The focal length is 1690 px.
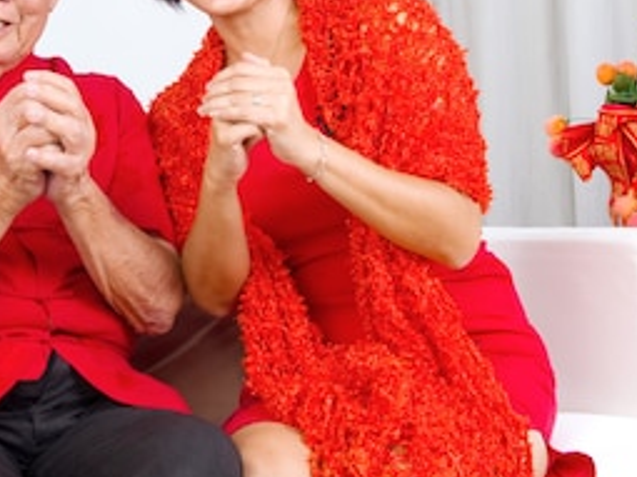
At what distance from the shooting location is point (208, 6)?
1967mm

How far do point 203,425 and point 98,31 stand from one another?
98.9 inches

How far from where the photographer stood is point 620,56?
3509mm

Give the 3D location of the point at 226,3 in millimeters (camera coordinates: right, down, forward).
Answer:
(-106, -272, 1957)

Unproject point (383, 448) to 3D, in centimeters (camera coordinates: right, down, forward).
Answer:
(6, 21, 170)

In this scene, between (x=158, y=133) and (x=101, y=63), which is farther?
(x=101, y=63)

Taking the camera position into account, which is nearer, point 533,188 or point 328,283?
point 328,283

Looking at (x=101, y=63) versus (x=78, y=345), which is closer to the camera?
(x=78, y=345)

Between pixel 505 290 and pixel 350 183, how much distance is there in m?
0.31

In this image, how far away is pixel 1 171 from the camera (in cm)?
165

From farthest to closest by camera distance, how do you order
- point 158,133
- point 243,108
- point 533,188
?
1. point 533,188
2. point 158,133
3. point 243,108

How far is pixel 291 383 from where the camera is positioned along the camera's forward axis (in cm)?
180

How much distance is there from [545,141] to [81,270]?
201 cm

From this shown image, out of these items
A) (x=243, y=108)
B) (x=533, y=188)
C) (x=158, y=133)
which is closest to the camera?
(x=243, y=108)

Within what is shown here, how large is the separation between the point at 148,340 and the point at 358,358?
1.43ft

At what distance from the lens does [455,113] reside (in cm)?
187

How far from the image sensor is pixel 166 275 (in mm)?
1852

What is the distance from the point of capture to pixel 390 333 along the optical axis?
1.86 m

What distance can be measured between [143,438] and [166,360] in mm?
575

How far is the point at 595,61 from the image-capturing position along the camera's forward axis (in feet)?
11.6

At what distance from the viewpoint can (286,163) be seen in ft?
6.31

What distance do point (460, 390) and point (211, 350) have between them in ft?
1.54

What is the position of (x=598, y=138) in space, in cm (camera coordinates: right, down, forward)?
(47, -17, 293)
